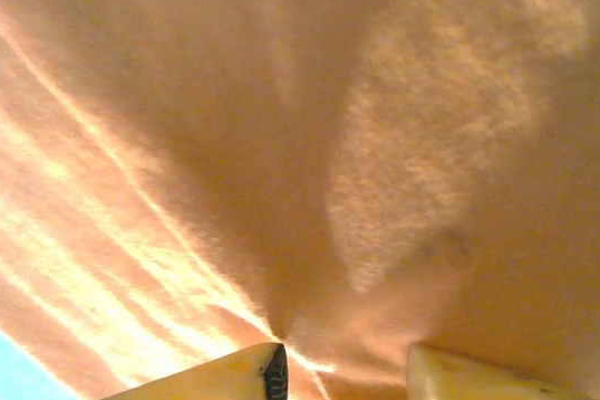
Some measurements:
### Please give the horizontal and the vertical move that line up the jaws with the orange shirt at pixel (433, 93).
[A] 1.2 centimeters to the right; 5.9 centimeters down
[B] 1.2 centimeters to the right; 5.9 centimeters up
[B]

